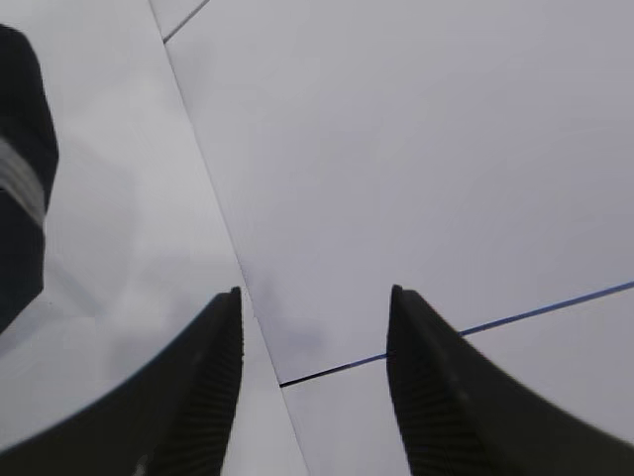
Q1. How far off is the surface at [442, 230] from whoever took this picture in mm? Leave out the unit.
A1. 368

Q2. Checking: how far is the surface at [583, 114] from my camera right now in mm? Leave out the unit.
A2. 314

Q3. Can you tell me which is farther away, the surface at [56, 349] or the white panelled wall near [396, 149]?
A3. white panelled wall near [396, 149]

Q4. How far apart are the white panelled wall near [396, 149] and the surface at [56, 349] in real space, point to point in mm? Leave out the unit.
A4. 284

